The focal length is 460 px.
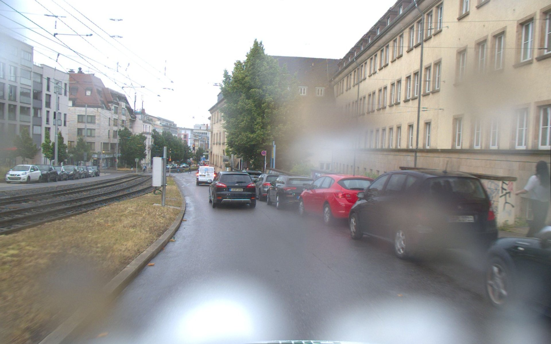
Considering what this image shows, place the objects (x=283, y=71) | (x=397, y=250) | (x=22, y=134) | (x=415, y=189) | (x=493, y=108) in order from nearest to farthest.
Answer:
(x=415, y=189) < (x=397, y=250) < (x=493, y=108) < (x=283, y=71) < (x=22, y=134)

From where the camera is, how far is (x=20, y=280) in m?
5.40

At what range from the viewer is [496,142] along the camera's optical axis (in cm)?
2407

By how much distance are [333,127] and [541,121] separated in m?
53.0

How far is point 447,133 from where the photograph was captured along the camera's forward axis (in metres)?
29.9

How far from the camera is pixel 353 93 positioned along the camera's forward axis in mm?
59896

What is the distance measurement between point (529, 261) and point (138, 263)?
5.29 metres

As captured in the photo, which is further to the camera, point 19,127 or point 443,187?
point 19,127

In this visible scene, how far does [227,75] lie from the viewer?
176 ft

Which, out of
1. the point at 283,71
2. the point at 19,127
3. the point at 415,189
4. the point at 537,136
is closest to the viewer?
the point at 415,189

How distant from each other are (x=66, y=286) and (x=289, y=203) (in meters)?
13.4

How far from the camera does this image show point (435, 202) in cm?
801

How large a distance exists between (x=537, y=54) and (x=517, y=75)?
1678mm

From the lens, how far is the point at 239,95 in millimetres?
51998

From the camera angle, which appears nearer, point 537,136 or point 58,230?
point 58,230

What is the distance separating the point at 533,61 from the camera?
20.6 m

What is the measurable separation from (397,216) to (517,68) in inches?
654

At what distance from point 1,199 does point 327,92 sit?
195ft

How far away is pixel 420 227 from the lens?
7.95 meters

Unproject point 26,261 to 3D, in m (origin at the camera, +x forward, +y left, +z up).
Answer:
(6.36, 3.48, -1.21)

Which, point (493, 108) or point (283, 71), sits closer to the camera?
point (493, 108)

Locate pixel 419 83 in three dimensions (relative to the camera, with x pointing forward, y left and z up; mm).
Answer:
(35279, -10583, 6191)

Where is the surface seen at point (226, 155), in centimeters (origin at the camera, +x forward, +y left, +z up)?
(6944, 802, 190)
